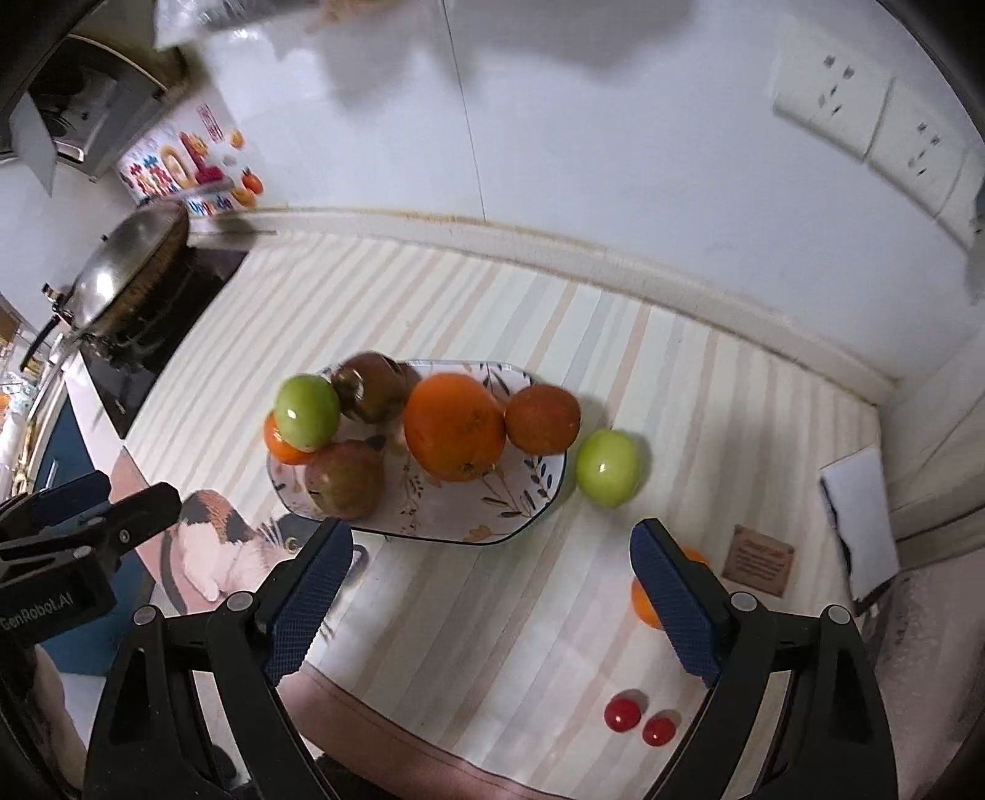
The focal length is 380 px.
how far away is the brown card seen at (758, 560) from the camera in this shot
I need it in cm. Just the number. 25.5
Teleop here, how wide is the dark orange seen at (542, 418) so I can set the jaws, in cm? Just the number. 5.5
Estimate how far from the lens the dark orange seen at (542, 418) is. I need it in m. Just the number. 0.262
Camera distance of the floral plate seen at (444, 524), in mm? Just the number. 291
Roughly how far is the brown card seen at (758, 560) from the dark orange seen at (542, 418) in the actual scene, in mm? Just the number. 232
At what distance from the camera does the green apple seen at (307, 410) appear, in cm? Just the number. 26.2
